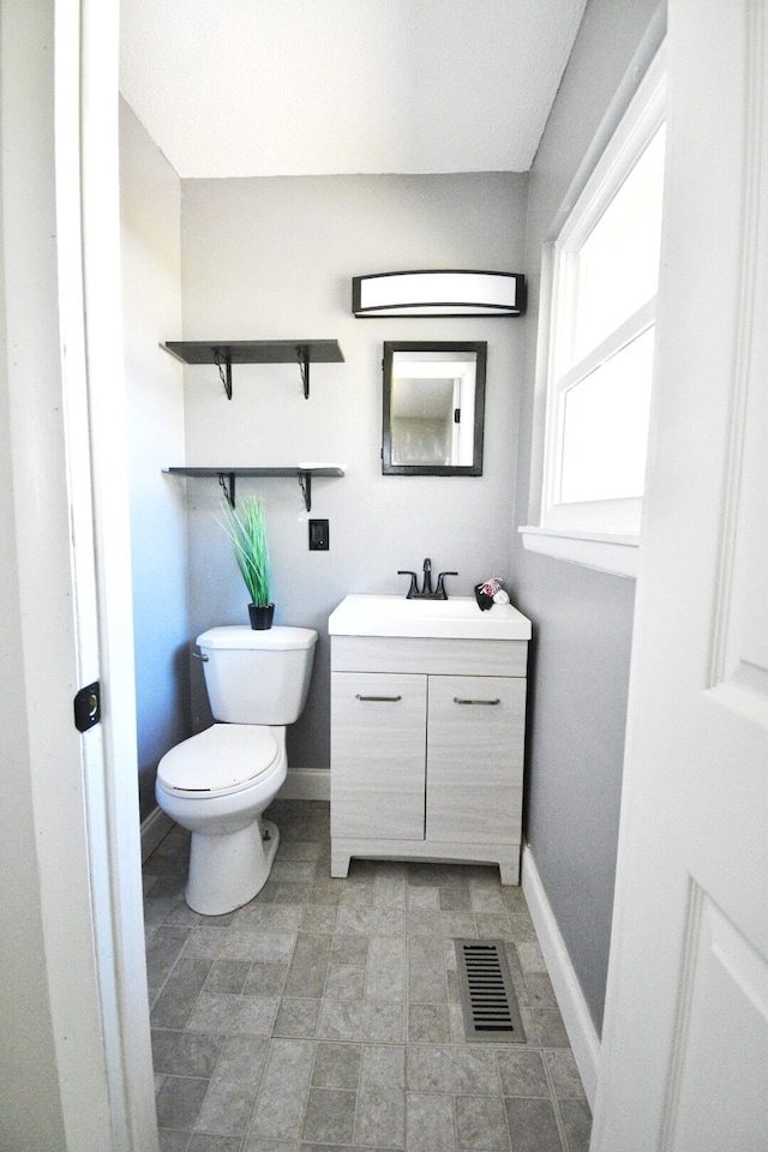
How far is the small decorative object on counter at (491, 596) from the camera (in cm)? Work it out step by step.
Endpoints: (476, 601), (507, 591)
Physical size ≈ 12.3 cm
Size in pixels = sqrt((507 - 476)^2 + (601 - 591)^2) = 33 px
Focal length ≈ 440 px
Distance from the camera = focal length * physical size / size in pixels = 440 * 12.3 / 33 = 164.0 cm
